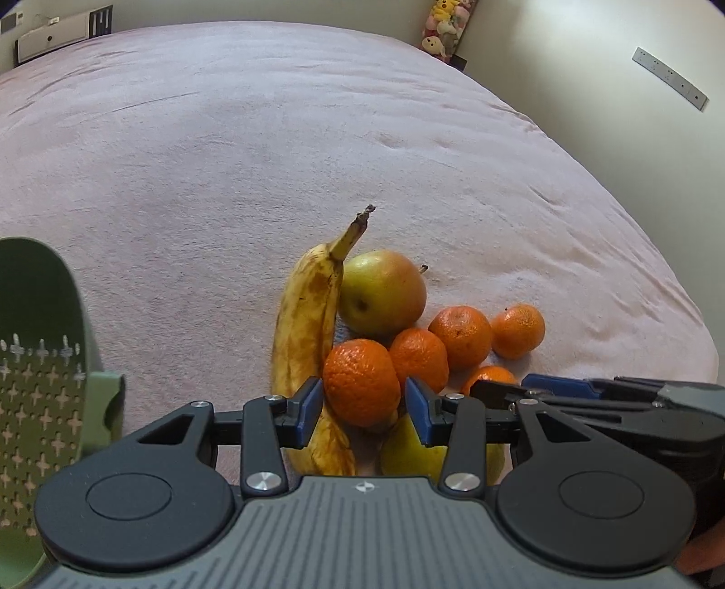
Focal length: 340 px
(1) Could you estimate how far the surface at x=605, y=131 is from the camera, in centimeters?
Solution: approx. 117.9 cm
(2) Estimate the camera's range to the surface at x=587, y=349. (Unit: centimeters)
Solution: approx. 29.0 cm
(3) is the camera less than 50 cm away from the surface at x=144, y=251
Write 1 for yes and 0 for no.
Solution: 1
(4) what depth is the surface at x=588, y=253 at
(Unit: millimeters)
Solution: approx. 411 mm
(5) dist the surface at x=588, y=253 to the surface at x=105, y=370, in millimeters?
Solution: approx. 562 mm
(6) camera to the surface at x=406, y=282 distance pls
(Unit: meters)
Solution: approx. 0.218 m
